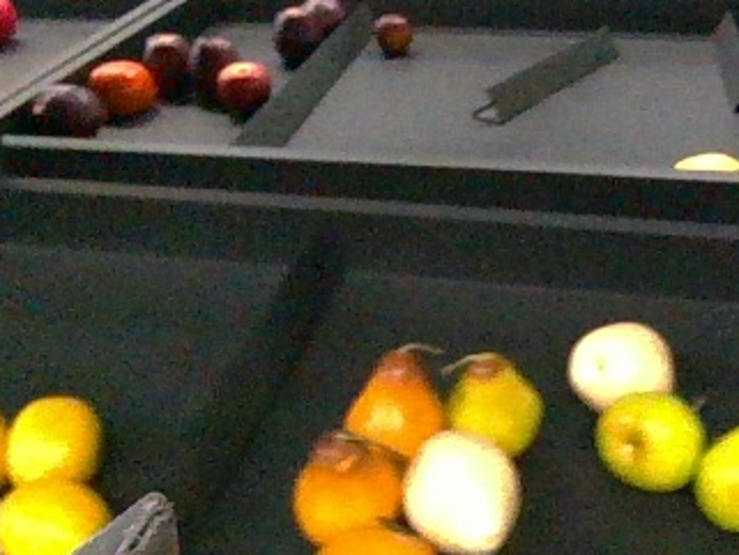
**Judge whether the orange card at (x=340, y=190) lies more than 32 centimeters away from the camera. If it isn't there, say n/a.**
n/a

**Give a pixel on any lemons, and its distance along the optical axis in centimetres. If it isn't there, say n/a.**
(x=47, y=521), 61.7 centimeters

